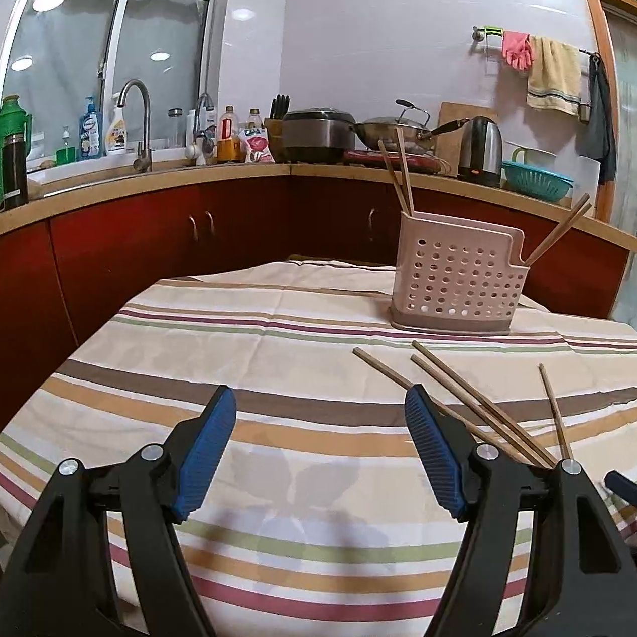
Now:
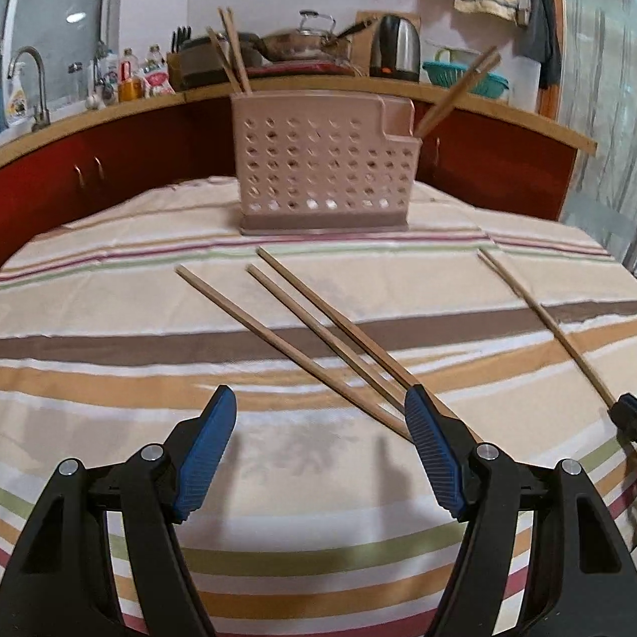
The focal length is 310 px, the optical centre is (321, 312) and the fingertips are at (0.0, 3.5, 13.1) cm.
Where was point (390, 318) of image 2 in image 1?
[513, 401]
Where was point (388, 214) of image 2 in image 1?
[500, 321]
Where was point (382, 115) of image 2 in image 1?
[510, 248]
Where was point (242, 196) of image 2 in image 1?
[399, 296]
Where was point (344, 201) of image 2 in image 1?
[474, 310]
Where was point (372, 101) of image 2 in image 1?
[505, 236]
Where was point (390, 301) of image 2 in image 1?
[511, 390]
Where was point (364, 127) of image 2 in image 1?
[497, 256]
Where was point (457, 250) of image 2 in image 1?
[543, 351]
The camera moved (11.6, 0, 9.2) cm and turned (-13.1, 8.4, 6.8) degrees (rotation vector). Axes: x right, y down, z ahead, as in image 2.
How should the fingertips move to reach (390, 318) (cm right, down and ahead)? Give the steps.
In image 1: (513, 401)
Lens distortion: too large to triangulate
Estimated depth ≈ 22.1 cm
Right of the camera = (x - centre x) × depth / focal length = (390 - 321) × 22.1 / 310 = 4.9 cm
Down from the camera = (y - centre y) × depth / focal length = (318 - 312) × 22.1 / 310 = 0.4 cm
Offset = (right, down, depth) - fingertips = (4.9, 0.4, 22.1) - (0.0, 3.5, 13.1) = (4.9, -3.1, 9.0) cm
Between the fingers? no
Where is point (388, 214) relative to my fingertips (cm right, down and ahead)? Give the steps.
In image 1: (500, 321)
Lens distortion: too large to triangulate
Estimated depth ≈ 31.8 cm
Right of the camera ≈ 7.2 cm
Down from the camera ≈ -10.7 cm
Offset = (right, down, depth) - fingertips = (7.2, -10.7, 31.8) - (0.0, 3.5, 13.1) = (7.2, -14.2, 18.7) cm
Between the fingers? no
